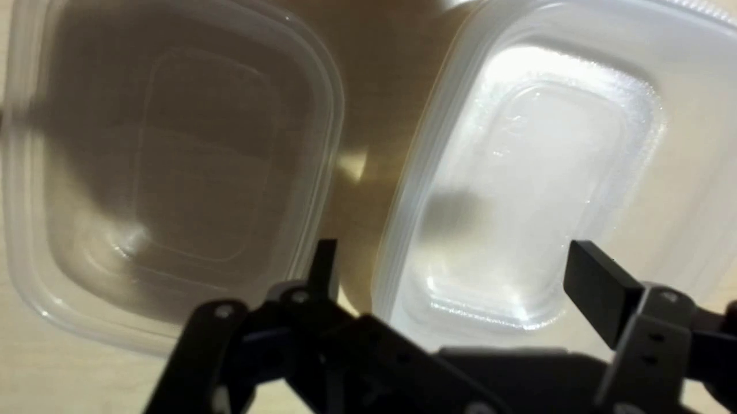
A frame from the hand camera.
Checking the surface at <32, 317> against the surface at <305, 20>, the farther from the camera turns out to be the surface at <32, 317>.
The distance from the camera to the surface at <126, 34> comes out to 232 millimetres.
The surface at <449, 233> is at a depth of 274 millimetres.
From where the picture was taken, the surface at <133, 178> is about 262 millimetres away.
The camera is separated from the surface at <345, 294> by 301 millimetres.
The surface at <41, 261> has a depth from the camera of 282 millimetres.
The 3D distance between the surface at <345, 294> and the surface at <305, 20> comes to 179 millimetres.
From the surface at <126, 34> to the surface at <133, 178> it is 84 millimetres.
